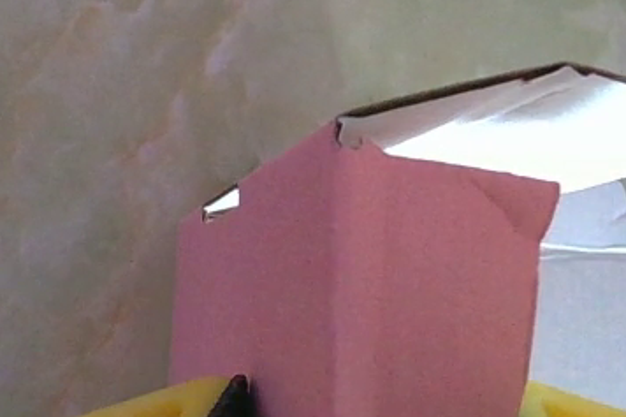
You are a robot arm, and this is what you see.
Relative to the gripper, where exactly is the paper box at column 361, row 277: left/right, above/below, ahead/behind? Left: 0 mm, up: 30 mm and back: 17 mm.
